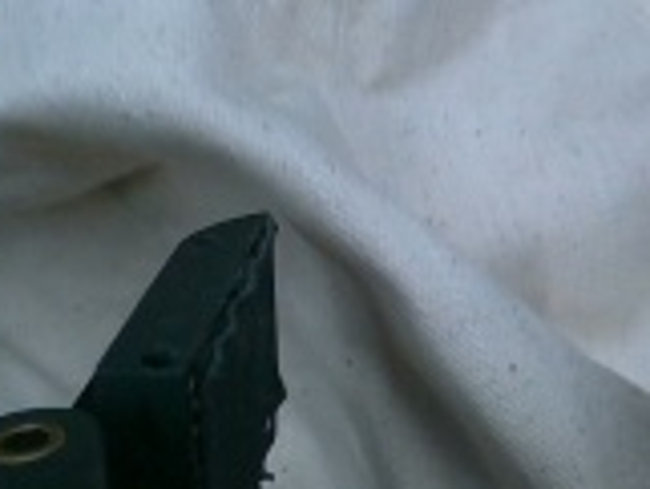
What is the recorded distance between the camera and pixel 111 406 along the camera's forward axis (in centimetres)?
7.3

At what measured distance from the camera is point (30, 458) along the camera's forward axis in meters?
0.068

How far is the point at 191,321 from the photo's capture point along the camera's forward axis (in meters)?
0.080

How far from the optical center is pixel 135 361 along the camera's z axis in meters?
0.074

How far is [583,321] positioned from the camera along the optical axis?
0.579 ft

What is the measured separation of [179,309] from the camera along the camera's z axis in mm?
82

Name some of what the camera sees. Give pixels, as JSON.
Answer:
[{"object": "cream cloth hat", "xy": [421, 46]}]

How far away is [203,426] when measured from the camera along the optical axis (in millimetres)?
73
